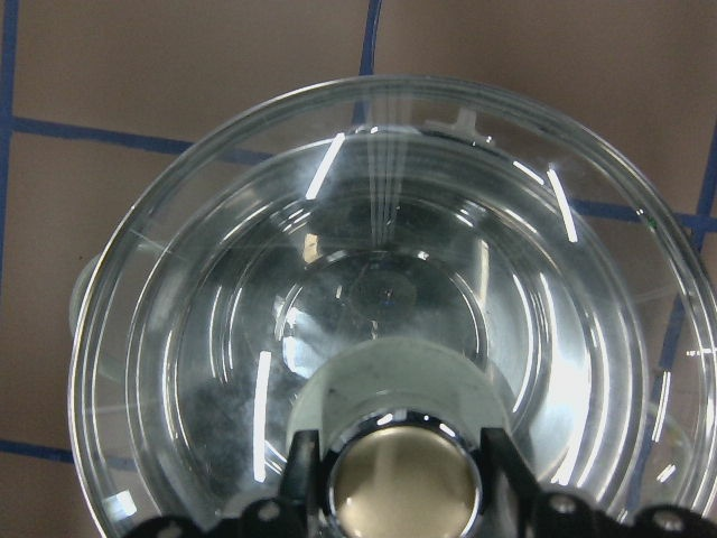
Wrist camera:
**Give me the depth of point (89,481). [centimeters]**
19 cm

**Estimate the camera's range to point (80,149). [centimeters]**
36 cm

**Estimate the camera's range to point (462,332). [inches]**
10 in

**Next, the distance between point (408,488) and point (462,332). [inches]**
5 in

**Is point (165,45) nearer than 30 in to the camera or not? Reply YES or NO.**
YES

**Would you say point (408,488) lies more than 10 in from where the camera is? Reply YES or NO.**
NO

